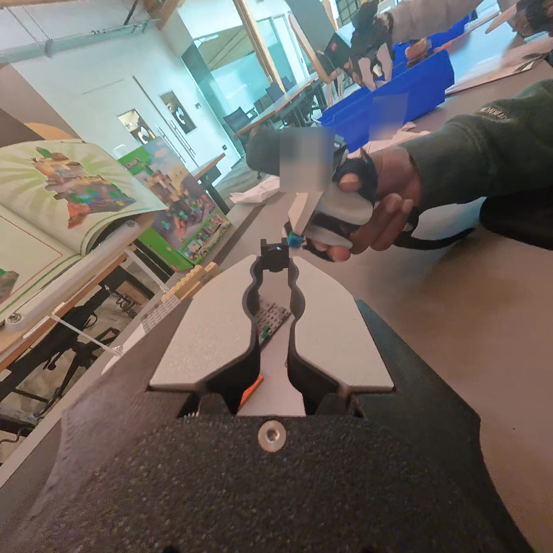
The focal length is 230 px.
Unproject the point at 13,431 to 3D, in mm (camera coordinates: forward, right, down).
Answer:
(1314, -1491, 880)

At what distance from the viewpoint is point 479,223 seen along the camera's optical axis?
9.90 inches

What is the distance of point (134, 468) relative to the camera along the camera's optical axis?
44 millimetres

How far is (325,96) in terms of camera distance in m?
4.397

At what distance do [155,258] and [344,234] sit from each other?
1537 millimetres

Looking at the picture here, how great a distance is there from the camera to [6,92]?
3205 mm

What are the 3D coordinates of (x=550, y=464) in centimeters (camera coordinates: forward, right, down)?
(12.3, 14.6, 10.0)

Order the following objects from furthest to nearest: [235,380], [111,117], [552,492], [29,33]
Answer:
[111,117] → [29,33] → [552,492] → [235,380]

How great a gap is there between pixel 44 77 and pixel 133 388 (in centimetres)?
551.0

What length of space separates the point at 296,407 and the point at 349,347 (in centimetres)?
16.9

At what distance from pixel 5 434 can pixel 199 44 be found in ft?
22.413

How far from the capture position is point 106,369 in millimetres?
436

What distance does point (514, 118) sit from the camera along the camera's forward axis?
201 millimetres

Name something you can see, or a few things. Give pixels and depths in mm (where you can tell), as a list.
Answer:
- grey studded plate [271,322]: 301 mm
- dark green sleeve [479,161]: 213 mm
- green set box [185,208]: 575 mm
- open instruction booklet [54,191]: 325 mm
- orange plate [251,391]
- grey table [449,299]: 212 mm

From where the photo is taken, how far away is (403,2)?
0.545 meters

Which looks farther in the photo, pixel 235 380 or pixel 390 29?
pixel 390 29

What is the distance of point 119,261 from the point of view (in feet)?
4.991

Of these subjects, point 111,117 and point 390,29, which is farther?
point 111,117
